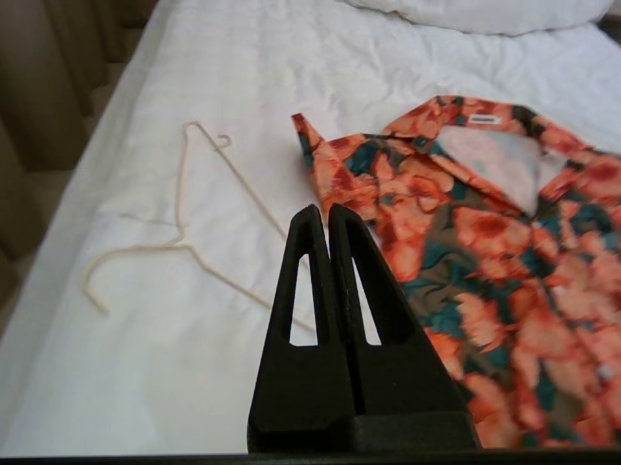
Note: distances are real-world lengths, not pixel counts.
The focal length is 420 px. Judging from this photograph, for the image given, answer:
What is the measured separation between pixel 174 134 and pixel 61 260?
24.0cm

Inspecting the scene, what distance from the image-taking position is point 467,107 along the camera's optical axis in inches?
28.79

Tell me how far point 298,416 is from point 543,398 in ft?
1.354

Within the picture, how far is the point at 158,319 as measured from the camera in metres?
0.375

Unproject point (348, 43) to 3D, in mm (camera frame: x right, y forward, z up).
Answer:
(83, 943, 422)

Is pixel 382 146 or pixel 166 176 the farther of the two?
pixel 382 146

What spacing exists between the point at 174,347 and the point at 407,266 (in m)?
0.274

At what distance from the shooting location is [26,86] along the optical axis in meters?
1.075

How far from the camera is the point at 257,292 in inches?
16.58

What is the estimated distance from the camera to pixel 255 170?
554 millimetres

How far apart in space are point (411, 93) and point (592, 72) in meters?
0.499

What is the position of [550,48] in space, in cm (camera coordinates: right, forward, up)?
(59.0, 106.6, 45.4)

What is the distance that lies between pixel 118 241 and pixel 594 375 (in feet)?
1.637

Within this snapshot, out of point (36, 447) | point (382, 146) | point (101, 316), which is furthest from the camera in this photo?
point (382, 146)

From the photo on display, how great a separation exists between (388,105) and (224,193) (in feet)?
1.315

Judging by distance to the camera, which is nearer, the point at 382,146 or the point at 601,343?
the point at 601,343

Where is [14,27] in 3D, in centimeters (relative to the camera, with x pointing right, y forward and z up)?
(-70.7, 96.3, 49.1)

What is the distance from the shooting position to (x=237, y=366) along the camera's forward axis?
0.365m

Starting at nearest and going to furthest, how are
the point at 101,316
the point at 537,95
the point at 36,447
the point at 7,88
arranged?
the point at 36,447, the point at 101,316, the point at 537,95, the point at 7,88

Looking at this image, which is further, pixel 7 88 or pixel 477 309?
pixel 7 88

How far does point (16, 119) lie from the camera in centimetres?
113.6

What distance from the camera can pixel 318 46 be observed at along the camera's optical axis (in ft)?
2.940

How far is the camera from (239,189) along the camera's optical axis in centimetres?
52.2
